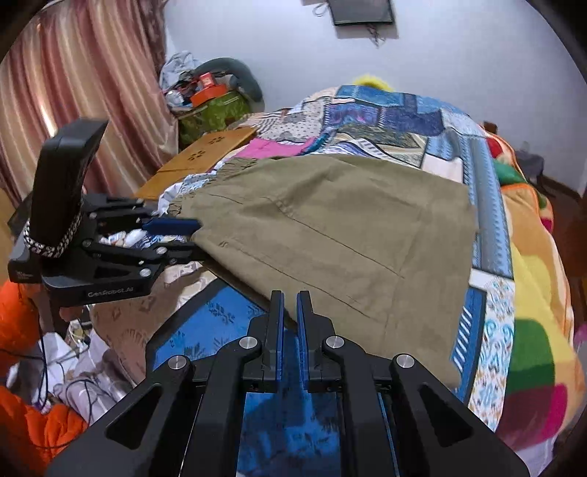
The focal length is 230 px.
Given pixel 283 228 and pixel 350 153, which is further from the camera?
pixel 350 153

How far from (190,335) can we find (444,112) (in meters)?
0.753

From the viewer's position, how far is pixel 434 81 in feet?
3.110

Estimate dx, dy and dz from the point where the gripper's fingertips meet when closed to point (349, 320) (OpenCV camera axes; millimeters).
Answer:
(42, 16, 14)

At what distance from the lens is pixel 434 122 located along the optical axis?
46.6 centimetres

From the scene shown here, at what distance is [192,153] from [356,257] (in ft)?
2.920

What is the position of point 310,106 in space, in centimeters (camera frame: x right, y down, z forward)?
(9.0, -50.7, 72.7)

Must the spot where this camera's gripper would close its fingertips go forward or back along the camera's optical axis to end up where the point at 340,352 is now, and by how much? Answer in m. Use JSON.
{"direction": "back", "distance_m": 0.055}

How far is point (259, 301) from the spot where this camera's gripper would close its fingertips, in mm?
37

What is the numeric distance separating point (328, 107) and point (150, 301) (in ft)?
2.576

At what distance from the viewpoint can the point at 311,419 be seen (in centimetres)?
10.6

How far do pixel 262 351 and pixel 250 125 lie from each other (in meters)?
1.144

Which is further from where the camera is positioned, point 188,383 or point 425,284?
point 425,284

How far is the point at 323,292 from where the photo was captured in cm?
15.7

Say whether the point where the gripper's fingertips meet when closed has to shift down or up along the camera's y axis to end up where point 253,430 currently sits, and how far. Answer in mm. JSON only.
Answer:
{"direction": "down", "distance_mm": 79}

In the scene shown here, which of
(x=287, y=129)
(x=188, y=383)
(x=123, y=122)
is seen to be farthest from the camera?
(x=123, y=122)

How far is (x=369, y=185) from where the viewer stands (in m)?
0.246

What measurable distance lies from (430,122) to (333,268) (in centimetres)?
60.3

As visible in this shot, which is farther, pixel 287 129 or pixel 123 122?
pixel 123 122

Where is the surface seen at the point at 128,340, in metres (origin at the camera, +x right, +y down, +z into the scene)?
(-0.136, 0.084, 0.147)

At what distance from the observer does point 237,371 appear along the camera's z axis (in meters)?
0.066

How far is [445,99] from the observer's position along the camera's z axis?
1.003 metres

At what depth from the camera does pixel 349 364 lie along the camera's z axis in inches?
2.66

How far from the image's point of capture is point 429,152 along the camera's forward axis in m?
0.385

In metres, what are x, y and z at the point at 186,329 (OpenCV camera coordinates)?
(-0.072, 0.062, 0.144)

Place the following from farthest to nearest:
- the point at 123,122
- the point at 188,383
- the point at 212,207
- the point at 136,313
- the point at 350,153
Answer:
the point at 123,122 > the point at 350,153 > the point at 212,207 > the point at 136,313 > the point at 188,383

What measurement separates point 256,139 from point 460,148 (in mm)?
601
